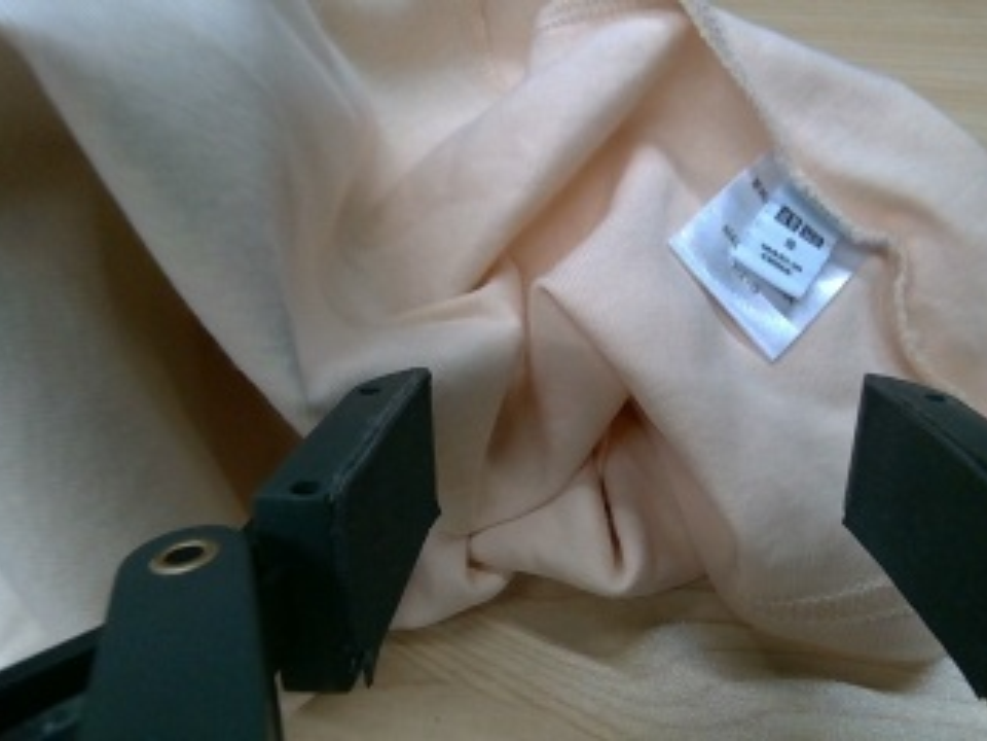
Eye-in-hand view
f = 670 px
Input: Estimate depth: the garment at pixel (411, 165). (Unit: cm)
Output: Its depth is about 16.0 centimeters.
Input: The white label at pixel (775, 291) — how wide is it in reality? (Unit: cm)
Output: Best guess: 3.0 centimeters.
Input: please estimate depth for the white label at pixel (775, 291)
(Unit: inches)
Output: Somewhere near 5.1 inches.
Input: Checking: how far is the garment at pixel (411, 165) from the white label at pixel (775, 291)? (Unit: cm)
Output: ~9.0 centimeters
